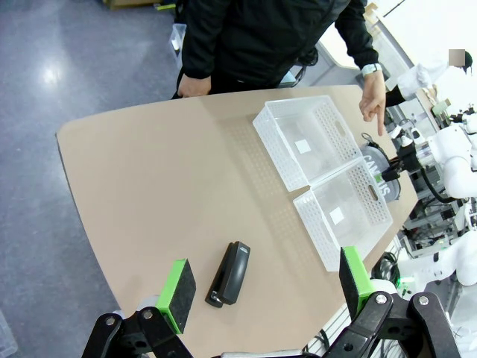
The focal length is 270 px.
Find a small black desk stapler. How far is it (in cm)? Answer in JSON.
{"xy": [229, 273], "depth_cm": 42.4}
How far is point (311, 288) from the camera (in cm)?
55.9
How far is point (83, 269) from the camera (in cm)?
105.9
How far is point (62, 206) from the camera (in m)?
1.11
